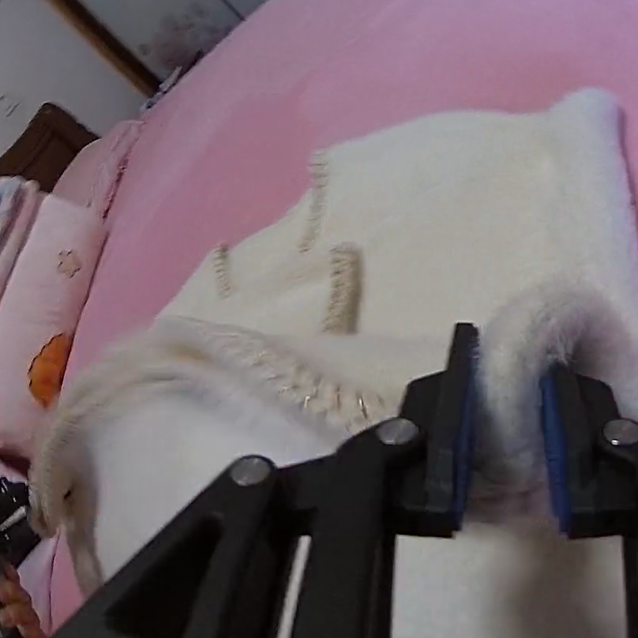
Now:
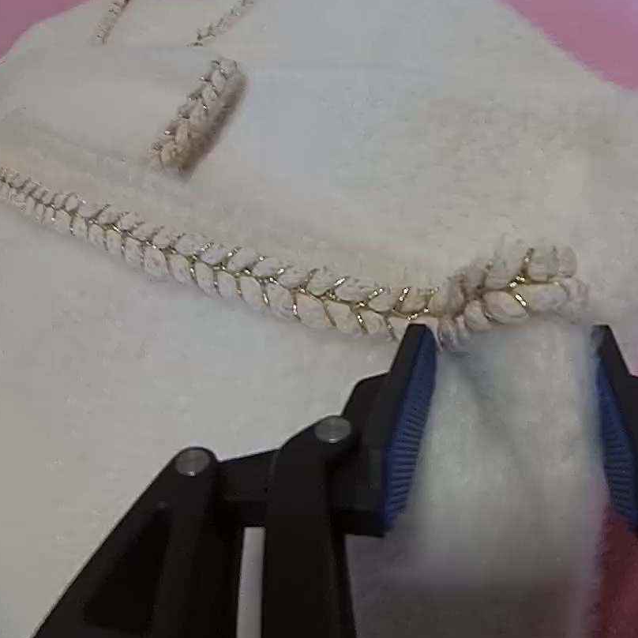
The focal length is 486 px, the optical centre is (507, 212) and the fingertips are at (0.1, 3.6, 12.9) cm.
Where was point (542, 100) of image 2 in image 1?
[513, 152]
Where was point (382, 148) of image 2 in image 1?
[451, 236]
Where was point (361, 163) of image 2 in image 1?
[447, 247]
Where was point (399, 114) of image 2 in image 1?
[449, 209]
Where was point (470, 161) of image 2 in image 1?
[496, 212]
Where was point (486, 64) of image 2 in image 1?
[476, 151]
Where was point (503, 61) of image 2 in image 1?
[484, 144]
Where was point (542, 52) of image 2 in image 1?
[498, 122]
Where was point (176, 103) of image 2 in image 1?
[325, 283]
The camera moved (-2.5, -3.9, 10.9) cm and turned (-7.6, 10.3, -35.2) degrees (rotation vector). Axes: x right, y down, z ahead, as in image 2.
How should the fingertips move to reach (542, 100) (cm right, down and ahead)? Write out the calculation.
In image 1: (513, 152)
Lens distortion: small
Without the rotation = (513, 152) rotated by (7.6, -10.3, 35.2) degrees = (484, 77)
Parallax in x = 484 − 542 = -58 px
Pixels from centre = 484 − 507 = -23 px
Depth = (focal length × move right − pixels from centre × move ahead) / parallax = (486 × (-2.5) − (-23) × 10.9) / (-58) = (-1215 − (-250.7)) / (-58) = -964.3 / (-58) = 16.6 cm
Right of the camera = (x − centre x) × depth / focal length = (542 − 507) × 16.6 / 486 = 1.2 cm
Down from the camera = (y − centre y) × depth / focal length = (100 − 212) × 16.6 / 486 = -3.8 cm
From the fingertips = (right, down, depth) − fingertips = (1.2, -3.8, 16.6) − (0.1, 3.6, 12.9) = (1.1, -7.4, 3.7) cm
Is that point where the fingertips would close? no
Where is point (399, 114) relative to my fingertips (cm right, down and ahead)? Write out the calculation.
In image 1: (449, 209)
Lens distortion: too large to triangulate
Depth ≈ 17.6 cm
Right of the camera ≈ -4.1 cm
Down from the camera ≈ -3.7 cm
From the fingertips = (right, down, depth) − fingertips = (-4.1, -3.7, 17.6) − (0.1, 3.6, 12.9) = (-4.2, -7.3, 4.7) cm
Is that point where the fingertips would close? no
